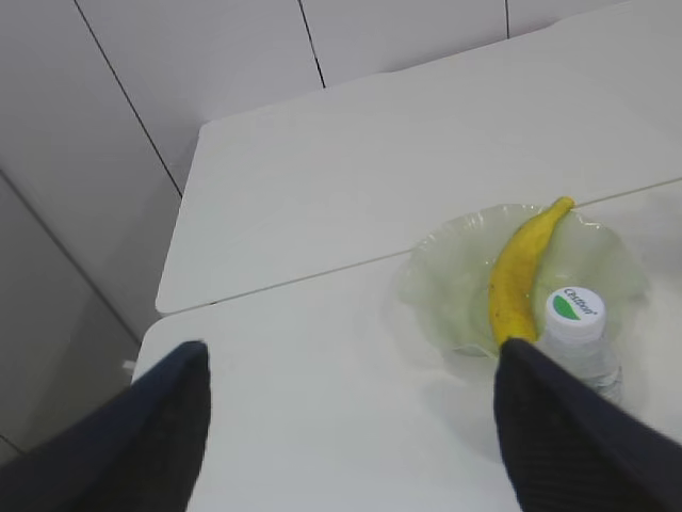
How far forward along the gripper's pointing direction does the bottle sit relative to the gripper's fingertips? Spell it out.

seventeen centimetres

Tell me whether the bottle is left or right of the end effector.

right

Relative to the hand, does the banana fall on the left or right?

right

How far does the arm still need to advance before the fingertips are even with the banana? Spell it out.

thirty-seven centimetres

